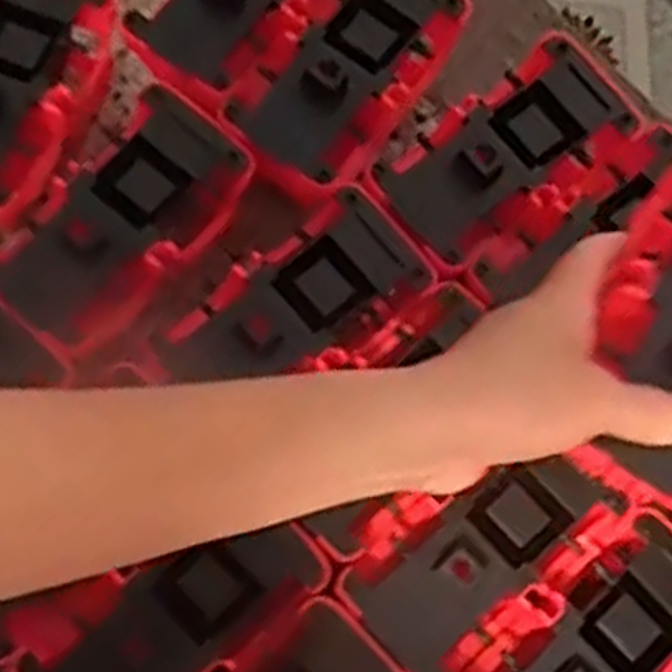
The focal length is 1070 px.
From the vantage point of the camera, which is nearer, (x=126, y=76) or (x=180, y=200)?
(x=180, y=200)

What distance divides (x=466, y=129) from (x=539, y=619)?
276 millimetres

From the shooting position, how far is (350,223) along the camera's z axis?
60.0 cm

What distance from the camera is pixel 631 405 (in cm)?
40.3

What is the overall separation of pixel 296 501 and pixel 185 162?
0.997 feet

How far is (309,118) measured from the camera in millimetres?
621

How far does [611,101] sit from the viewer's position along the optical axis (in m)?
0.630

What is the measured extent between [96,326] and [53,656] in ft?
0.582

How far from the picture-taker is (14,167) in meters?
0.605

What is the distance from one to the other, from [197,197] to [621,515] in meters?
0.290

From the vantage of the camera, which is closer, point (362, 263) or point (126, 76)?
point (362, 263)

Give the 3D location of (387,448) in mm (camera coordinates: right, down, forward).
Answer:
(17, 38, 361)

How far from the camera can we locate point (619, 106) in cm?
63.0

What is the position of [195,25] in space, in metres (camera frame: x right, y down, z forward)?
(-0.082, -0.180, 0.630)

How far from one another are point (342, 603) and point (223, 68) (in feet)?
1.021

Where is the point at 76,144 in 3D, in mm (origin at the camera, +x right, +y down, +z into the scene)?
(-168, -124, 696)

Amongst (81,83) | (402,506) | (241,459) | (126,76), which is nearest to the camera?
(241,459)

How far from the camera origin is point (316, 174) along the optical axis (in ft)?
2.008

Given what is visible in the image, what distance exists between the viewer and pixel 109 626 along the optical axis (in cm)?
53.0

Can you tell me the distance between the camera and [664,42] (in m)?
1.423

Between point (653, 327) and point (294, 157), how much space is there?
25.7 centimetres

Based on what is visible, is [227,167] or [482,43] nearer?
[227,167]

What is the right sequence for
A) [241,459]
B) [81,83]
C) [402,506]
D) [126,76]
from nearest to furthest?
[241,459], [402,506], [81,83], [126,76]
